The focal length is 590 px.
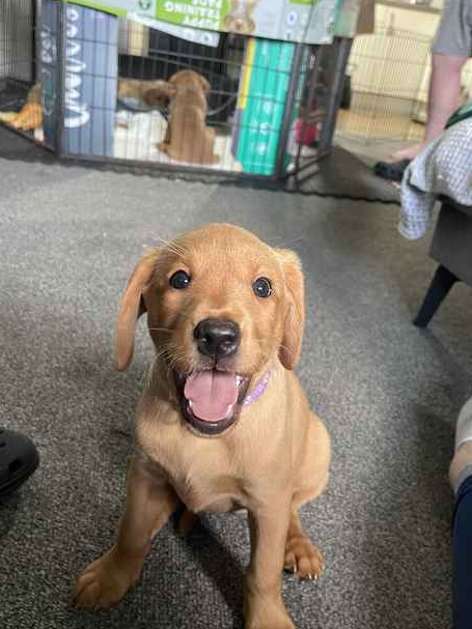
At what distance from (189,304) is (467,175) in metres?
1.12

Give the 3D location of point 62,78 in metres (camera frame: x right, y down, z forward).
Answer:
(-0.95, -1.29, 3.22)

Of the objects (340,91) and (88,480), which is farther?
(340,91)

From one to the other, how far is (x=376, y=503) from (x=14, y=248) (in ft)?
5.21

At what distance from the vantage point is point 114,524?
1122mm

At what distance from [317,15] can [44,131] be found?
1725 millimetres

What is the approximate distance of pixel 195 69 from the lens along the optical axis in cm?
486

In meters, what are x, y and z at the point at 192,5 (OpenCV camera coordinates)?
(-0.23, -1.62, 3.09)

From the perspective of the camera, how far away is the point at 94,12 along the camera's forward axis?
10.3 ft

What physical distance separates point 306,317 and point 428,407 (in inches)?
21.5

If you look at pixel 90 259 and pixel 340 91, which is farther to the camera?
pixel 340 91

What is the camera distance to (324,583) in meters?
1.07

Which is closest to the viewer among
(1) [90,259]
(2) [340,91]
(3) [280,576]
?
(3) [280,576]

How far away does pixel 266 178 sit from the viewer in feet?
12.1

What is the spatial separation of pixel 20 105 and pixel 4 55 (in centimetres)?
53

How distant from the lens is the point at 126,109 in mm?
4293

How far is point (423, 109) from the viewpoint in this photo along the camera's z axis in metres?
7.12

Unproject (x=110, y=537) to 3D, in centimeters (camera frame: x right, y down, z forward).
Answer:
(-24, 42, 110)

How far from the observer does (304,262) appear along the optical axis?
99.9 inches

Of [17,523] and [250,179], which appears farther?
[250,179]

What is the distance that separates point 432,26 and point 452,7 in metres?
4.67

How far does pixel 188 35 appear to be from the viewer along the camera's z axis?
3179 mm

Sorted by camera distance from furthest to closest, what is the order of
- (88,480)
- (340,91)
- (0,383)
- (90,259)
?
(340,91) > (90,259) > (0,383) > (88,480)
